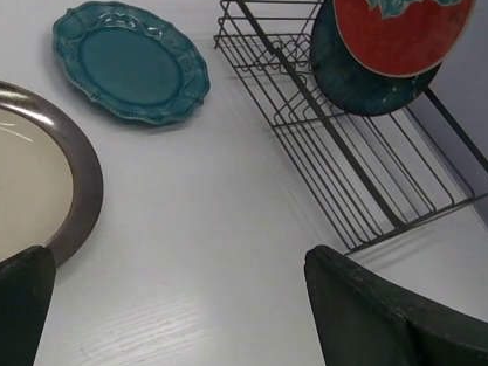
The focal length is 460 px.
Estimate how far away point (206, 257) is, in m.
0.49
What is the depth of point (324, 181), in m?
0.63
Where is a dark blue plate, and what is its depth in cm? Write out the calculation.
Pixel: (354, 88)
Edge pixels: (311, 34), (410, 101)
Apparent size = sqrt((410 - 311)^2 + (101 - 34)^2) = 120 px
Physical size ≈ 17.3 cm
Distance = focal length * physical size / apparent size = 460 * 17.3 / 120 = 66.3 cm
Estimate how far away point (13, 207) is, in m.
0.43
